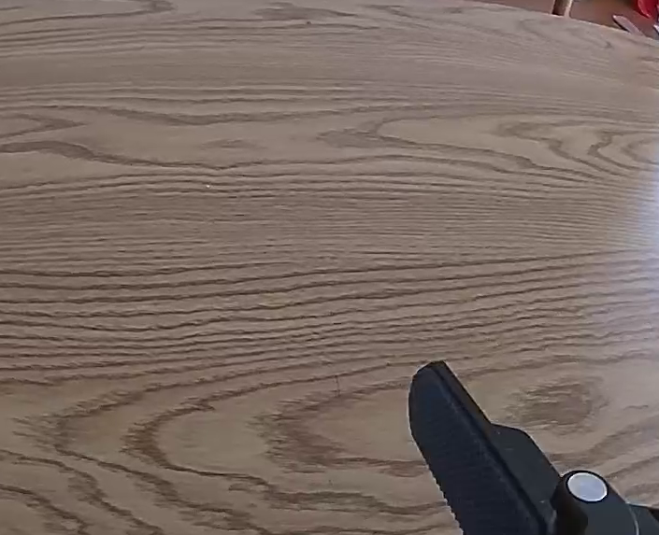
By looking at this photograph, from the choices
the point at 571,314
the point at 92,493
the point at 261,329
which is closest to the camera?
the point at 92,493

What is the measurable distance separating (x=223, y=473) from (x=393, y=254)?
0.13m

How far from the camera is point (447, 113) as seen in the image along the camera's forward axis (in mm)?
365

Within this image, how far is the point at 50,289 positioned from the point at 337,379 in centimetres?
12.9

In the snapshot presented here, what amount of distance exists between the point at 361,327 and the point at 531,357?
85mm

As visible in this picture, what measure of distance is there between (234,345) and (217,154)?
11.7cm

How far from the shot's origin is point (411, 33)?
1.399 ft

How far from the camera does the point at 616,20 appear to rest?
5.887ft

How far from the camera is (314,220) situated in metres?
0.28

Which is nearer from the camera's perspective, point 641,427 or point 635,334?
point 641,427

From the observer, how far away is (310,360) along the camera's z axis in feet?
0.77

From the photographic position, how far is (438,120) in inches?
14.06

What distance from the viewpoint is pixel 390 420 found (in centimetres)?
22.6

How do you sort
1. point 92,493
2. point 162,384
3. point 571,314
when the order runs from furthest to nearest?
1. point 571,314
2. point 162,384
3. point 92,493

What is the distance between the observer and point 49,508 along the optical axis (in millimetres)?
173

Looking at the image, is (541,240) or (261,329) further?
(541,240)

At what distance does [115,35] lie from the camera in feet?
1.17

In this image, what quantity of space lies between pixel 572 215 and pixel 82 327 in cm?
27.7

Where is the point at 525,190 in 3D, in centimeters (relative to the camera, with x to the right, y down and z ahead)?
(12.1, -4.3, 33.2)

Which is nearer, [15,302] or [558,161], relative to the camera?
[15,302]

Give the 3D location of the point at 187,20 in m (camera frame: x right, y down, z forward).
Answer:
(-0.099, -0.182, 0.385)

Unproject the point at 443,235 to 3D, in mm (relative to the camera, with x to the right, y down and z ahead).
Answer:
(60, -15, 294)

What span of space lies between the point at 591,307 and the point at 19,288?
11.12 inches
